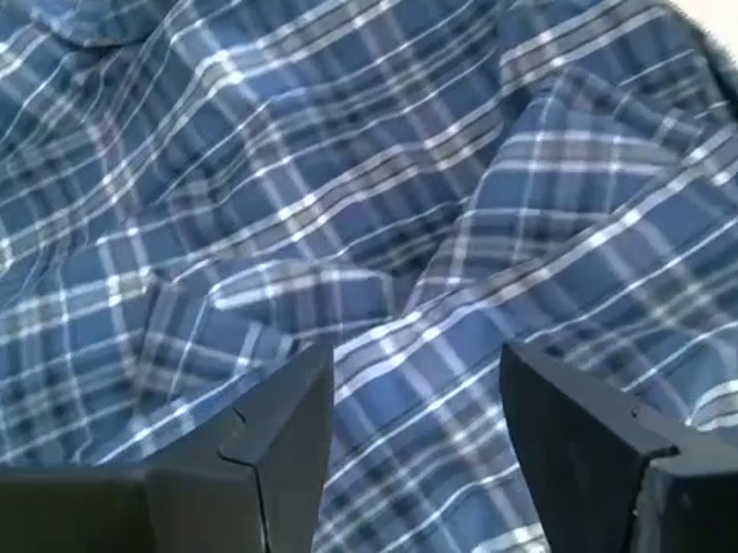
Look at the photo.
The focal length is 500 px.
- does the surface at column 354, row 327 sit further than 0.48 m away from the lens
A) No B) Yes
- A)
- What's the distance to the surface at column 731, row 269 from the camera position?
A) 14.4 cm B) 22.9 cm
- B)
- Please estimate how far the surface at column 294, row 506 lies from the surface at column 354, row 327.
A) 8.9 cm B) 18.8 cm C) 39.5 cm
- B)
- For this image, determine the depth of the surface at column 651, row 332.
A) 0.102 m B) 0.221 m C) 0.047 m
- B)
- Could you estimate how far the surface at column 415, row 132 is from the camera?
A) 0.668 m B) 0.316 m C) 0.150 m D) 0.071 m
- B)
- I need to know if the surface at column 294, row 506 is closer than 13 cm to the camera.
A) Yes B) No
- A)
